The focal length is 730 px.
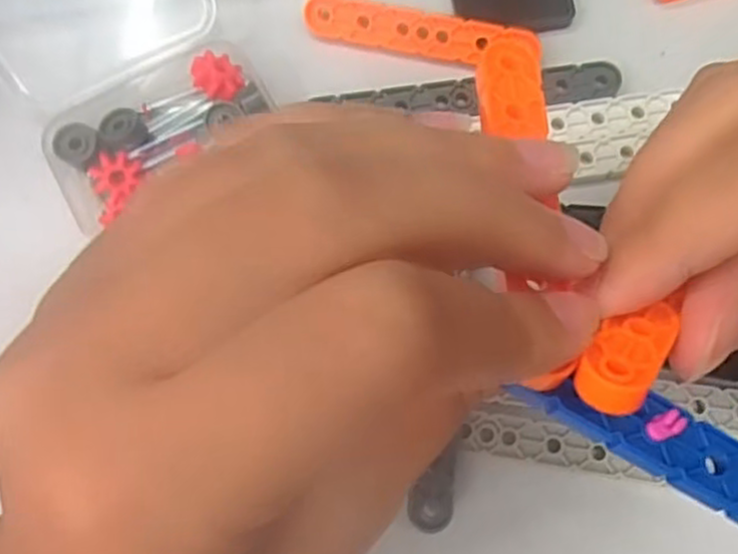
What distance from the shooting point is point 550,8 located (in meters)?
0.232

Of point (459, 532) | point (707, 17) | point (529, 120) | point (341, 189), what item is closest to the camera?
point (341, 189)

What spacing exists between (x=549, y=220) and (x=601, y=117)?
5.2 cm

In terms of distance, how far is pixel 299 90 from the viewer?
0.768 feet

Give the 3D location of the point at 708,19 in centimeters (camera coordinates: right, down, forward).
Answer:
(11.1, -8.4, 22.9)

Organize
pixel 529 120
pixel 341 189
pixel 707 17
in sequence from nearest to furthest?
pixel 341 189 < pixel 529 120 < pixel 707 17

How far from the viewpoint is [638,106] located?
0.154m

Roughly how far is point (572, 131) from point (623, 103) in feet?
0.044

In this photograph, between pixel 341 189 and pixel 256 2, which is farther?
pixel 256 2

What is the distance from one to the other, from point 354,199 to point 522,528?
0.143m

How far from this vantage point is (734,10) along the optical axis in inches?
9.01

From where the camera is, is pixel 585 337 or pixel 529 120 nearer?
pixel 585 337

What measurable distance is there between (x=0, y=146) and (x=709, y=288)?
216 millimetres

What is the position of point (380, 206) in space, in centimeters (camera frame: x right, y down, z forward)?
(0.2, -0.9, 9.6)

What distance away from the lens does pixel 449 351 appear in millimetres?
90

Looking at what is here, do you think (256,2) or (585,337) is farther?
(256,2)

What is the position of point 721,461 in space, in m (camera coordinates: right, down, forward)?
(0.063, 0.033, 0.123)

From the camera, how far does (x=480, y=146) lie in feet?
0.398

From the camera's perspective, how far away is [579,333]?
114 millimetres

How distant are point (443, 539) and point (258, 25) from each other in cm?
17.0

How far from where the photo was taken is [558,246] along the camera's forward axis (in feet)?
0.372

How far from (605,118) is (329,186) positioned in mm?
85

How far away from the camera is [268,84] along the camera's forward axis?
0.235m
